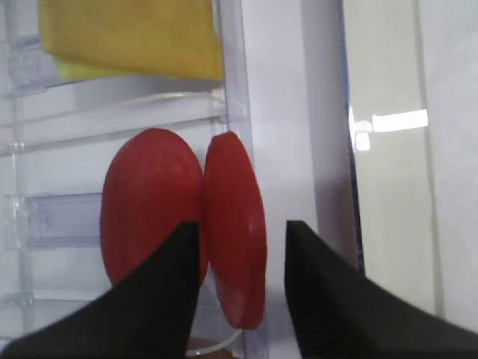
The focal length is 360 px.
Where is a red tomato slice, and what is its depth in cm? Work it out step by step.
Position in the image: (234, 221)
Endpoints: (228, 132), (241, 327)
Apparent span = √((241 - 228)² + (327 - 132)²) = 195 px
Actual span ≈ 7.6 cm
Distance from the camera = focal length · actual span / apparent span = 360 · 7.6 / 195 = 14.0 cm
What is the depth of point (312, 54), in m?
0.191
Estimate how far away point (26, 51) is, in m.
0.263
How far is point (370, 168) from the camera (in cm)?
17.9
